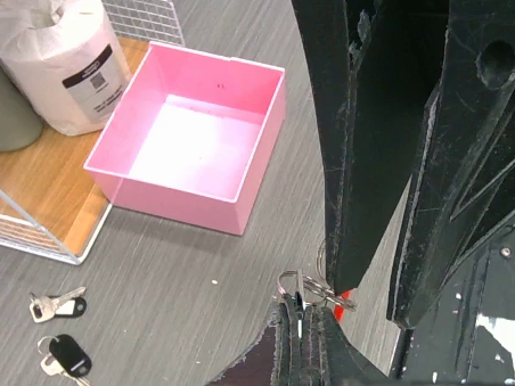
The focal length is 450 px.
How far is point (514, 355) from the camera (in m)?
0.428
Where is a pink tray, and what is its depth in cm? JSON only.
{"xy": [181, 153], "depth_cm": 50.5}
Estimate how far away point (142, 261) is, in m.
0.454
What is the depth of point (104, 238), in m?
0.462
